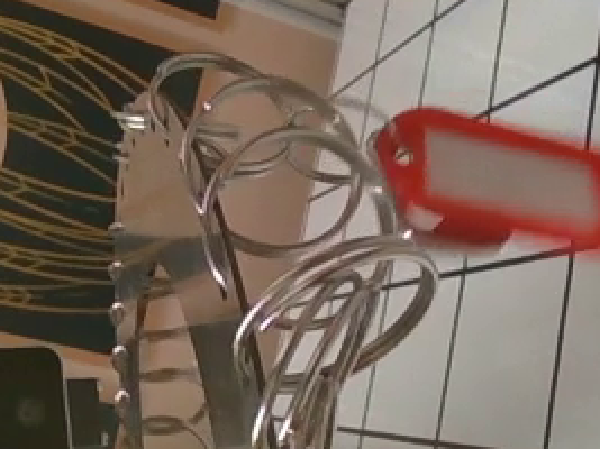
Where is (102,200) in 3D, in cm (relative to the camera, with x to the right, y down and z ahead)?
(-18.8, -2.2, 84.1)

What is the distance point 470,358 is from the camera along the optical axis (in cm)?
48.7

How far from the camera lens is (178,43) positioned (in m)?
0.892

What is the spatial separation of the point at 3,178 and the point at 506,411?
1.803ft

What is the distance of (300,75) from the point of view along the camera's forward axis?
93.0 cm

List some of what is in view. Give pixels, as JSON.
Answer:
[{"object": "red plastic tag", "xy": [526, 189]}]

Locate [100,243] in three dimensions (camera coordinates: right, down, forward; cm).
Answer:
(-18.9, 1.8, 83.5)

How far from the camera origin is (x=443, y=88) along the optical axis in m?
0.610

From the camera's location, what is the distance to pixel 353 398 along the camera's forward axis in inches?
24.24

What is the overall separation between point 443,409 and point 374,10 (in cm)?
41.4

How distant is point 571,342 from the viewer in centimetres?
40.9

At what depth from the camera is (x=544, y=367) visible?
16.59 inches

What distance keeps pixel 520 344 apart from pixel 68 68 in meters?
0.564

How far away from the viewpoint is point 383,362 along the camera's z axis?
1.931 feet
